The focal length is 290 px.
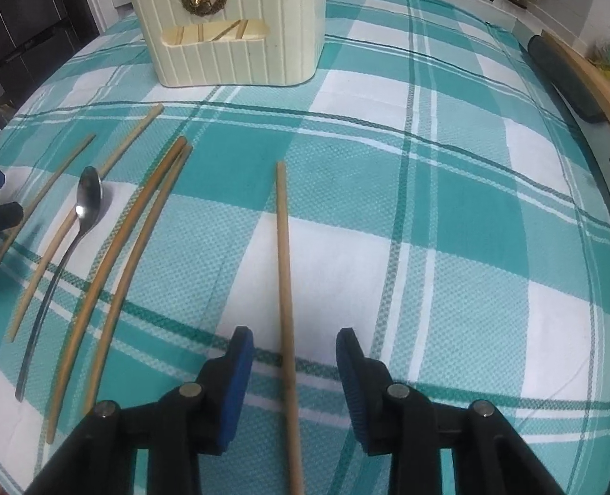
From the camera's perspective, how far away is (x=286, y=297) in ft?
0.48

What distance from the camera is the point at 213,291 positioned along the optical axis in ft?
0.48

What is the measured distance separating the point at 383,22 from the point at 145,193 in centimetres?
39.6

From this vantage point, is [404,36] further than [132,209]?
Yes

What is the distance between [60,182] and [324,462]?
286 mm

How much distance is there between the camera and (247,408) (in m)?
0.12

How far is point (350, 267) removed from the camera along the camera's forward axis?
15.4 centimetres

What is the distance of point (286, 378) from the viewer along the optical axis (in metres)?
0.13

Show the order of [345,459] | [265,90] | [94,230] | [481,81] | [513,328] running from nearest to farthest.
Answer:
[345,459]
[513,328]
[94,230]
[265,90]
[481,81]

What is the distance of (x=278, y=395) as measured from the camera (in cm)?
12.5

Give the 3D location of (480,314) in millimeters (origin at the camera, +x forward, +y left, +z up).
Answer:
(141, -100, -37)

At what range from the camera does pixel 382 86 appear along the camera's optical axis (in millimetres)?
231

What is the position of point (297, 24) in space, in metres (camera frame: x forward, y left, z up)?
(0.175, 0.004, 0.171)

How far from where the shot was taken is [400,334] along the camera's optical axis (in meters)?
0.14

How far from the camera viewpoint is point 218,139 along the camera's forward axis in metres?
0.20

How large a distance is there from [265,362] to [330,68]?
0.26 metres

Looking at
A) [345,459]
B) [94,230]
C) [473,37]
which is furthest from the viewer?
[473,37]

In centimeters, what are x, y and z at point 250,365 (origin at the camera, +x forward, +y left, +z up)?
(10.3, 2.1, -4.5)

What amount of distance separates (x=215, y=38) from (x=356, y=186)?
168 millimetres

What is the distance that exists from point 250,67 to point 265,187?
0.403ft

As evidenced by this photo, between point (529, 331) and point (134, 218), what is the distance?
25.9 centimetres

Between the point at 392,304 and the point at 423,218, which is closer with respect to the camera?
the point at 392,304

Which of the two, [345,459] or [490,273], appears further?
[490,273]
